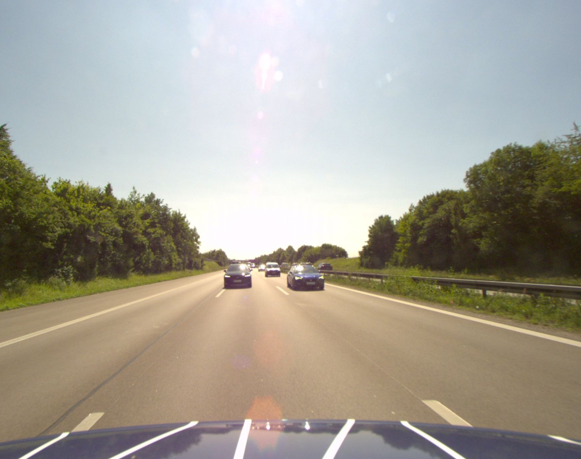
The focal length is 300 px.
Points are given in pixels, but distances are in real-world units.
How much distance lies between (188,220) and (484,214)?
61.3m

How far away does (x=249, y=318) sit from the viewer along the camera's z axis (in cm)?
912

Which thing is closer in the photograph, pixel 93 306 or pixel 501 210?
pixel 93 306

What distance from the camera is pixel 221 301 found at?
13.7 m

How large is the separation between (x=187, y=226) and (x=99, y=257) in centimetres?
3905

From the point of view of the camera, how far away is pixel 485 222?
42748 mm

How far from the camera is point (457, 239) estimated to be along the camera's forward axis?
45421mm

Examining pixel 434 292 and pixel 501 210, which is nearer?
pixel 434 292

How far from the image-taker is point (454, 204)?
49219 millimetres

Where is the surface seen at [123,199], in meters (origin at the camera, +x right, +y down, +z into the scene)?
(-19.75, -3.49, 34.05)

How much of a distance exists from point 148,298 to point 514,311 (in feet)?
48.9

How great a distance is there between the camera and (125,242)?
1285 inches

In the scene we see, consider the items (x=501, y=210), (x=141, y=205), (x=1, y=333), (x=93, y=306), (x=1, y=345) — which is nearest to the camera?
(x=1, y=345)

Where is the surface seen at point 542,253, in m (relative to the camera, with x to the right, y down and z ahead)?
(25.27, 2.85, 35.16)

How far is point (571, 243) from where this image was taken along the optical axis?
115 ft

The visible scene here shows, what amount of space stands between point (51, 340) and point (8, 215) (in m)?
15.2

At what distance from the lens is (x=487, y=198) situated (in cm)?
4047

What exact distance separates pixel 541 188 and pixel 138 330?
37886 millimetres

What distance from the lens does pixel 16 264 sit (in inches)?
663

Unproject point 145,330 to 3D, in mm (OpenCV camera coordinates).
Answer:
(-3886, 2671, 7378)

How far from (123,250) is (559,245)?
4390cm

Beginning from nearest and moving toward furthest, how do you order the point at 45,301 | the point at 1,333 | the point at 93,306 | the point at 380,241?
the point at 1,333 → the point at 93,306 → the point at 45,301 → the point at 380,241

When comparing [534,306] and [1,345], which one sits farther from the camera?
[534,306]
